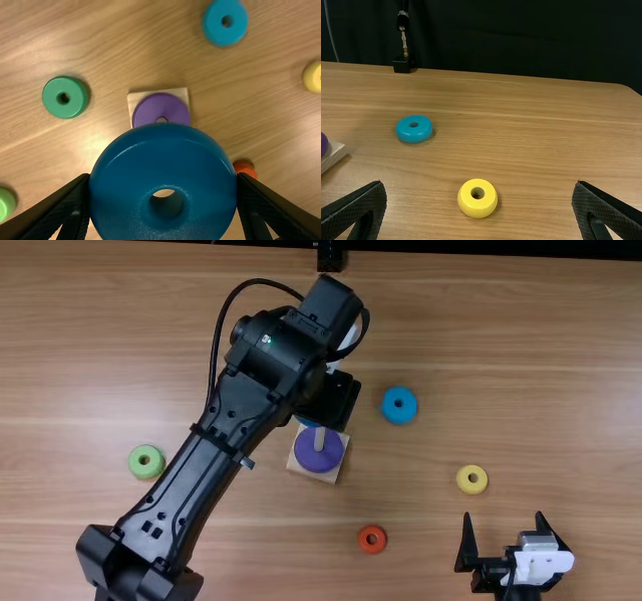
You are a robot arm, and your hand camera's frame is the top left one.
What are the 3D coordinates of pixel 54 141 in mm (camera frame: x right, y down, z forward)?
(-158, 34, 286)

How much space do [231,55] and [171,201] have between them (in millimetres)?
255

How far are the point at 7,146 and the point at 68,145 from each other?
0.086 m

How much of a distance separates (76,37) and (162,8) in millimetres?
124

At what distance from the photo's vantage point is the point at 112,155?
0.256 feet

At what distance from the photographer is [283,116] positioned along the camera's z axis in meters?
0.316

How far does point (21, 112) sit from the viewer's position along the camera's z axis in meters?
0.274

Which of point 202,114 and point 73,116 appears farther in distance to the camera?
point 202,114

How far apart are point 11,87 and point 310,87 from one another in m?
0.435

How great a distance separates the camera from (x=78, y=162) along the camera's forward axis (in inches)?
11.63

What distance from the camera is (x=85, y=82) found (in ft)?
0.905

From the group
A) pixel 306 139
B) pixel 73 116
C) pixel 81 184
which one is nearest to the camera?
pixel 81 184

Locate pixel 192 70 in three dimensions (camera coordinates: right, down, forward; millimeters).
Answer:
(45, -72, 288)

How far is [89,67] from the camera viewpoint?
0.273 m

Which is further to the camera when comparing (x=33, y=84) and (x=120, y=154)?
(x=33, y=84)

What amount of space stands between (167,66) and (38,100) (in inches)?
7.45

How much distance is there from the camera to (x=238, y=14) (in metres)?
0.261

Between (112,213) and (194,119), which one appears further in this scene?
(194,119)

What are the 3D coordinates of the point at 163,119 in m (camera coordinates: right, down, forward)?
(0.002, 0.000, 0.257)

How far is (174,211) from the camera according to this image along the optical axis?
91 millimetres

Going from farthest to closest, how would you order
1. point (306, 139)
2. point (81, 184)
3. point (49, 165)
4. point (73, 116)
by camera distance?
1. point (306, 139)
2. point (49, 165)
3. point (73, 116)
4. point (81, 184)

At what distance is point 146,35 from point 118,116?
0.122 metres

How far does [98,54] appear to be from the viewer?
27.1 centimetres
